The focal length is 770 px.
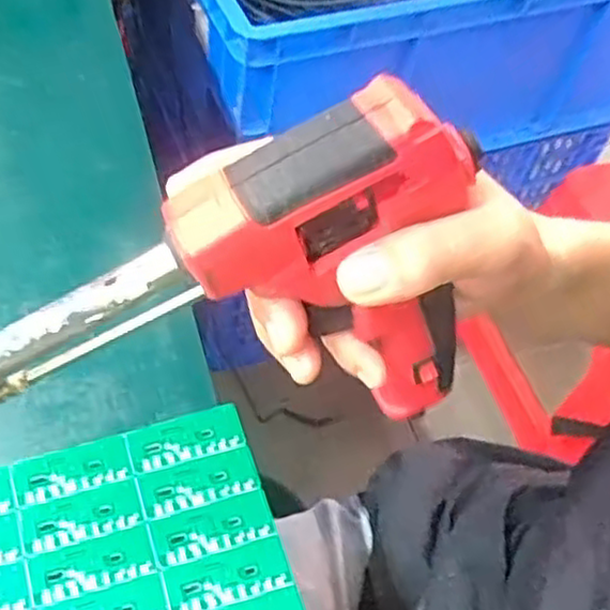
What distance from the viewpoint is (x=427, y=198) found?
0.785 feet

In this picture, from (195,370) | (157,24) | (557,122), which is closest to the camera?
(195,370)

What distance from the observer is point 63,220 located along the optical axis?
1.281 ft

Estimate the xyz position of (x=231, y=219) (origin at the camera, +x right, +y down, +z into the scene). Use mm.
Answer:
(-21, -23, 214)

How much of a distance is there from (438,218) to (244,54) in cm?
49.6

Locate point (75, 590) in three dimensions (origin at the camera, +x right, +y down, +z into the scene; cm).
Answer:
(-8.7, 10.8, 28.5)

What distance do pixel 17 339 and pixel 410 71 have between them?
0.664 m

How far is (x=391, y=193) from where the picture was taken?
234 millimetres

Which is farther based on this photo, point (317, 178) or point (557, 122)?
point (557, 122)

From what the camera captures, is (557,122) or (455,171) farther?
(557,122)

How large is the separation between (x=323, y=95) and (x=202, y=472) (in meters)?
0.544

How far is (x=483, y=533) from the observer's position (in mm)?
425

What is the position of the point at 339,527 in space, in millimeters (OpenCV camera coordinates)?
(21, 142, 495)

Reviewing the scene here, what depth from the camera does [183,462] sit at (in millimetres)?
316

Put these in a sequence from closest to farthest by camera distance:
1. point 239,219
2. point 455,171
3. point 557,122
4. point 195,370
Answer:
point 239,219, point 455,171, point 195,370, point 557,122

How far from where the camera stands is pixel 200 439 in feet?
1.061

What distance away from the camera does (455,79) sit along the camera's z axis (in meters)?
0.852

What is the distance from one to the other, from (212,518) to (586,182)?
2.490 ft

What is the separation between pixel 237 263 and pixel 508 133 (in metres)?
0.818

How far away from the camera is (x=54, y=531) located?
296mm

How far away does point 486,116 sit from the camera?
923 millimetres

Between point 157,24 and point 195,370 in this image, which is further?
point 157,24

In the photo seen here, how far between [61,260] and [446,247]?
211mm
